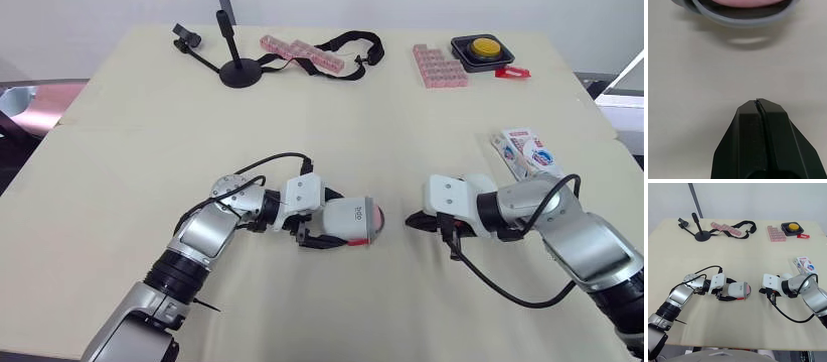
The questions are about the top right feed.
What's the range from the camera to the spot at pixel 722,51 in mm? Number only.
114
distance camera the spot at pixel 791,25
Answer in mm. Number only.
119
From the camera, how far is the spot at pixel 762,41 in mm? Number only.
117
how far away is the spot at pixel 662,125 from the camera in this shot
Answer in mm. Number only.
100
Estimate depth: the spot at pixel 676,105. Answer in mm. Number only.
103
